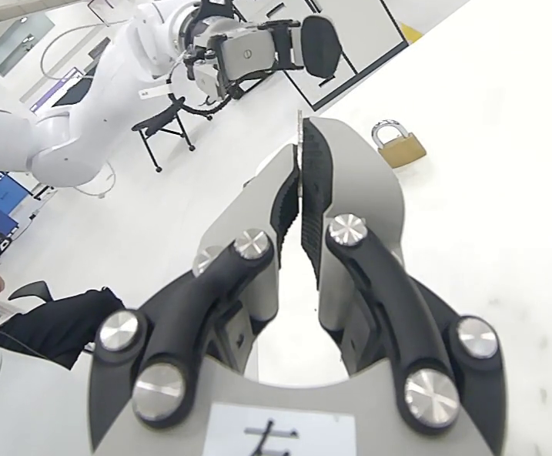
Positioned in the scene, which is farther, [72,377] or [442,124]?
[72,377]

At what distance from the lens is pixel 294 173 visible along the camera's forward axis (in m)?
0.11

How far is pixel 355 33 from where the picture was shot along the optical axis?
186.3 centimetres

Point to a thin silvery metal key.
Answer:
[306, 131]

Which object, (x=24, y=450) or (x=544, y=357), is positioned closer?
(x=544, y=357)

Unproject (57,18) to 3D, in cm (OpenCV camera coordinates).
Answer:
(-330.2, -309.5, 494.1)

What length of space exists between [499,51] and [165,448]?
20.64 inches

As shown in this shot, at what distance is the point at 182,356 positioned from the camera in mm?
70

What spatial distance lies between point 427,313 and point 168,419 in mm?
49

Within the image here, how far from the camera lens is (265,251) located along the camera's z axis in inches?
3.43

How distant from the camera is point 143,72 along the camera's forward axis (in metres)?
0.42

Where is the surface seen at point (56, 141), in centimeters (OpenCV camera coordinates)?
(-30.4, -11.8, 49.7)

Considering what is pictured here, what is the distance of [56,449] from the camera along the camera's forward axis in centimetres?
38.0

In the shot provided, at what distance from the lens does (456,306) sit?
290 millimetres

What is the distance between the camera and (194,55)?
0.34 meters

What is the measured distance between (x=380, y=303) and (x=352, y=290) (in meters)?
0.01

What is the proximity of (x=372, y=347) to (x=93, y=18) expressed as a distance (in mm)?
6528

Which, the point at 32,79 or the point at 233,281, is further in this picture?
the point at 32,79
